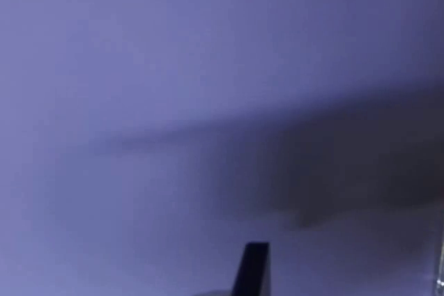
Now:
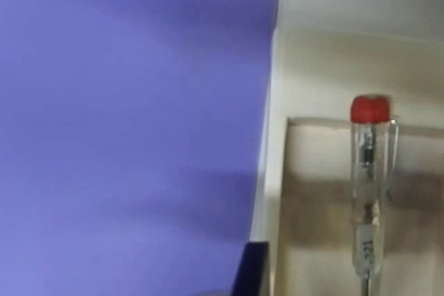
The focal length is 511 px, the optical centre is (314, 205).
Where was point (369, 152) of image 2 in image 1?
moved
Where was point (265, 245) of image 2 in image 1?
on the gripper
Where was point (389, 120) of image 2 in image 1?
moved
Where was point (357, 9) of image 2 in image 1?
out of view
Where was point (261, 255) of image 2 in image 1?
on the gripper
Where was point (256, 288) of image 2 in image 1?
on the gripper
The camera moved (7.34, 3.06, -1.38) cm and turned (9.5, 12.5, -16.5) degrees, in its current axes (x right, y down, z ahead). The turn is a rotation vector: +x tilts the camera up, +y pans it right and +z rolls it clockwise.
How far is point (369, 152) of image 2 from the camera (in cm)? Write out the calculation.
Match in image 1: it moved, so can't triangulate
Estimated depth ≈ 21.5 cm
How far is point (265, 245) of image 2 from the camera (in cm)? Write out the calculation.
Match in image 1: it moves with the camera, so can't triangulate
Estimated depth ≈ 15.2 cm
